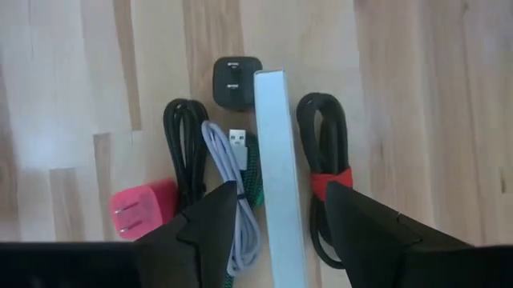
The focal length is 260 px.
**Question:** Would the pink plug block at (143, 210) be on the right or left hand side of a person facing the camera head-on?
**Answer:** right

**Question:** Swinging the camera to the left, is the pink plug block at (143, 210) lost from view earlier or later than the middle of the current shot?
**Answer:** later

